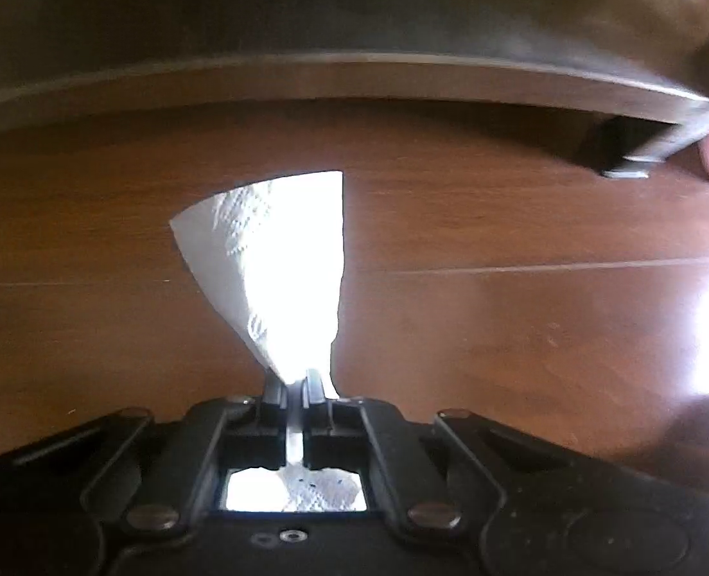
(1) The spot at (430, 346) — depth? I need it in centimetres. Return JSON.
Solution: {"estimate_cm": 25.2}
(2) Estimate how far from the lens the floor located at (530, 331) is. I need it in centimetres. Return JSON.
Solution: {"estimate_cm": 26.1}
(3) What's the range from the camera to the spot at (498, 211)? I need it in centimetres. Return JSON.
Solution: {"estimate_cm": 26.1}
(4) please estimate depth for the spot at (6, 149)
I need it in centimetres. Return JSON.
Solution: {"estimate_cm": 22.4}
